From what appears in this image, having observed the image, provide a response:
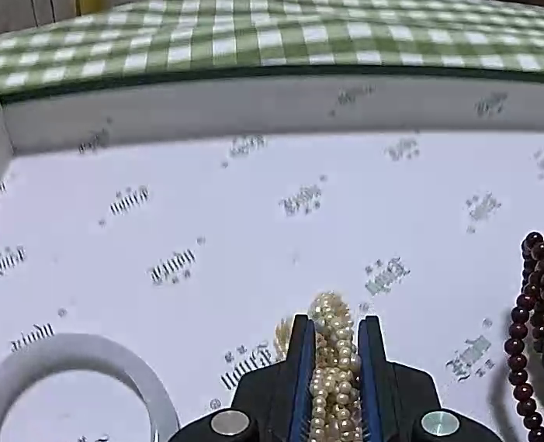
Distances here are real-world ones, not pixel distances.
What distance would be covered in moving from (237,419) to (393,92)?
0.583 feet

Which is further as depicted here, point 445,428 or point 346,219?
point 346,219

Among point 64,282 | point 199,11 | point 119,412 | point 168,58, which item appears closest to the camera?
point 119,412

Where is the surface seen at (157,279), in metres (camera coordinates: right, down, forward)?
(-0.042, 0.021, 0.170)

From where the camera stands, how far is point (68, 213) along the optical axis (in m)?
0.193

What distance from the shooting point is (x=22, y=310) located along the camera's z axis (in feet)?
0.522

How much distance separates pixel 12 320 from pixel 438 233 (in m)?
0.167

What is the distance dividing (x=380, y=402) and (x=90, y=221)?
0.480ft

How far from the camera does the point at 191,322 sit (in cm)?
15.7

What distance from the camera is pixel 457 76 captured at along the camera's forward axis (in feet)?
0.694

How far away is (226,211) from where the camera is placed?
192mm

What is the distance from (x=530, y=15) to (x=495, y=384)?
17.27 inches

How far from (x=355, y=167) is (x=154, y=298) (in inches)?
4.11

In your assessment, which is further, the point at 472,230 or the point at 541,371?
the point at 472,230

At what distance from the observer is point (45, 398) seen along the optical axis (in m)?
0.136

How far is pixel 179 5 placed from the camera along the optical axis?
37.1 centimetres

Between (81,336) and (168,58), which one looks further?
(168,58)

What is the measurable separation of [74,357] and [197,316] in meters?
0.044

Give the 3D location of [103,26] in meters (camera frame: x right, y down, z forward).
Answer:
(-0.134, -0.147, 0.333)

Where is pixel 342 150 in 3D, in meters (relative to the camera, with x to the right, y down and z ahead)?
(0.032, -0.033, 0.217)

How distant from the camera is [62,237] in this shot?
0.601 ft

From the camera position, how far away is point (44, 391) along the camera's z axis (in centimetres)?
13.8

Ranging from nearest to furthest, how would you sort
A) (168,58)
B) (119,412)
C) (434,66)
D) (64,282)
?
(119,412) → (64,282) → (434,66) → (168,58)
